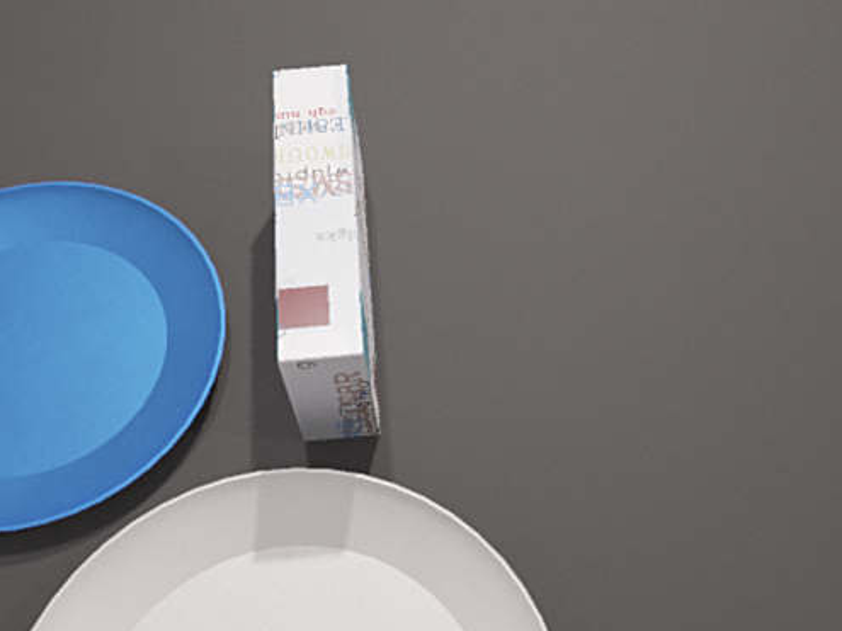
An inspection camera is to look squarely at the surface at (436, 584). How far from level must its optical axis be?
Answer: 59 degrees
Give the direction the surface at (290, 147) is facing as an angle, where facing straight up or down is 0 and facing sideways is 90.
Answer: 0 degrees
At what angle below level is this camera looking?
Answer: 58 degrees
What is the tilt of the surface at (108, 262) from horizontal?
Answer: 0 degrees
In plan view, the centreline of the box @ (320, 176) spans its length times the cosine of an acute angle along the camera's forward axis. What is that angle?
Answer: 0 degrees
